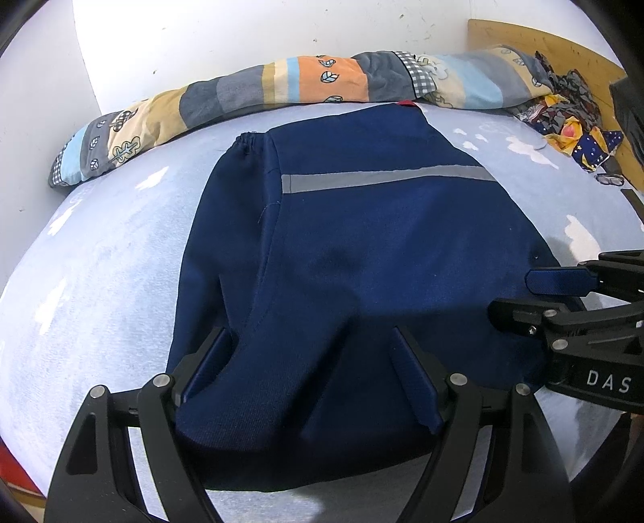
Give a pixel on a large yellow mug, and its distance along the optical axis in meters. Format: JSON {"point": null, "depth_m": null}
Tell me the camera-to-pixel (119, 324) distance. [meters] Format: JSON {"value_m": 0.171}
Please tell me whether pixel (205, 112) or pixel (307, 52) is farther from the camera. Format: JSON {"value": "pixel (307, 52)"}
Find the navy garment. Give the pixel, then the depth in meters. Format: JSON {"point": [362, 258], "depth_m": 0.134}
